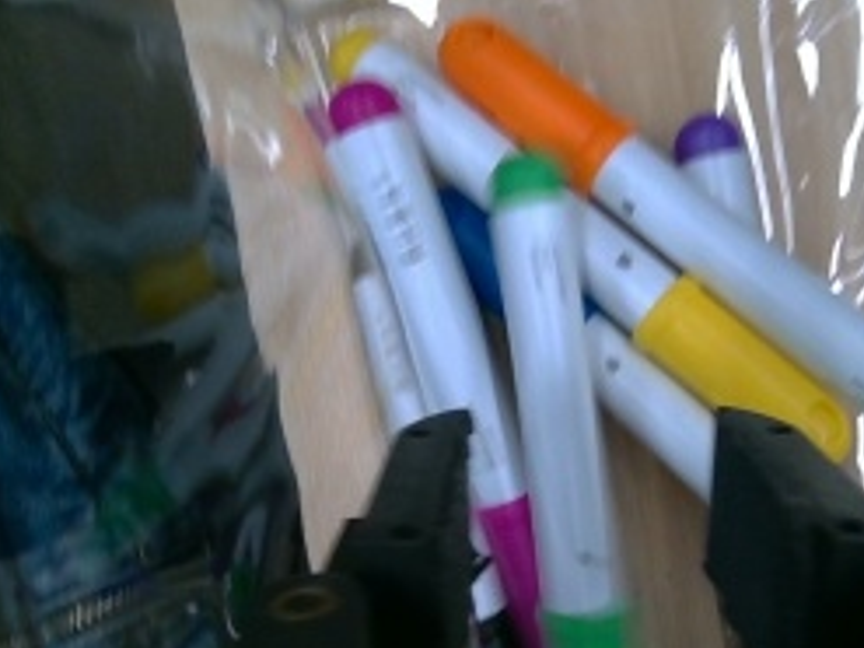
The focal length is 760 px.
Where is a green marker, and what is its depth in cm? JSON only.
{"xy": [536, 215], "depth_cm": 14.4}
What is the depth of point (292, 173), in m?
0.178
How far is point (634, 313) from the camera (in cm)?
15.1
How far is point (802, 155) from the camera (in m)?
0.168
